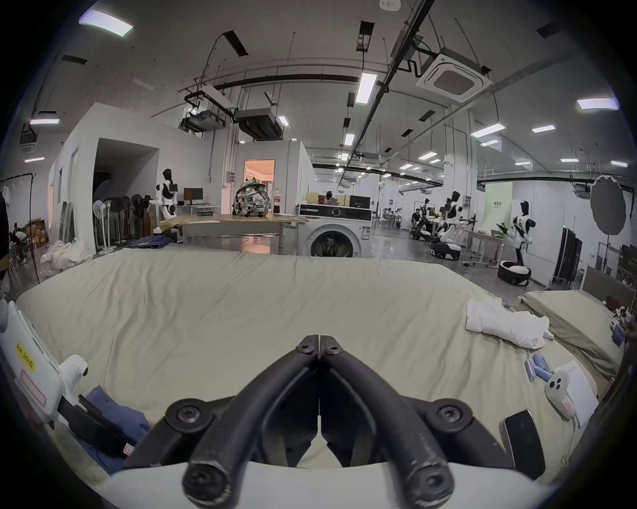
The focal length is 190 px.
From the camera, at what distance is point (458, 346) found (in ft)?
1.058

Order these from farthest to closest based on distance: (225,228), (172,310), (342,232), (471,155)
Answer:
1. (471,155)
2. (342,232)
3. (225,228)
4. (172,310)

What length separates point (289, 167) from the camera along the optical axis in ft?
19.568

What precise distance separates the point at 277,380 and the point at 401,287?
663 millimetres

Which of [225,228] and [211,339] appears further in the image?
[225,228]

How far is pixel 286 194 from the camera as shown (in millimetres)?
6197

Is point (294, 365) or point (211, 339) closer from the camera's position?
point (294, 365)

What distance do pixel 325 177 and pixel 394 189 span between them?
2969 mm

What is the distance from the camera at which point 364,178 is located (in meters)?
7.264

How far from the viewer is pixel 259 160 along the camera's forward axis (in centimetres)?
601.0

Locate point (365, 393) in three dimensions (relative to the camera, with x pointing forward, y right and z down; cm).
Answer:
(6.3, 2.0, 5.8)

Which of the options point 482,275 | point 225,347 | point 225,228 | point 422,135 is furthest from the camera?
point 422,135

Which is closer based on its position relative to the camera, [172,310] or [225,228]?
[172,310]

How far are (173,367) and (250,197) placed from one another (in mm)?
1241

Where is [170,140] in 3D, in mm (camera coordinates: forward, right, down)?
(3487, -4098, -3166)

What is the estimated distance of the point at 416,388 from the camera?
0.240 m

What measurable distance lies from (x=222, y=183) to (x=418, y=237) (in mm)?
7108

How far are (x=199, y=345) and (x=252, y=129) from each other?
245.19 inches

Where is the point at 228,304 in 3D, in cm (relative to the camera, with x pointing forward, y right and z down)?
(46.7, -24.6, 13.6)

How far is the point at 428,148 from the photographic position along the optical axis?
20.589 ft

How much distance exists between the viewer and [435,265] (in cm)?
96.0

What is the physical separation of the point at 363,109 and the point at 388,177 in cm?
303.6

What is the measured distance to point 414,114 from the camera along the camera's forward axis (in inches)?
221.25
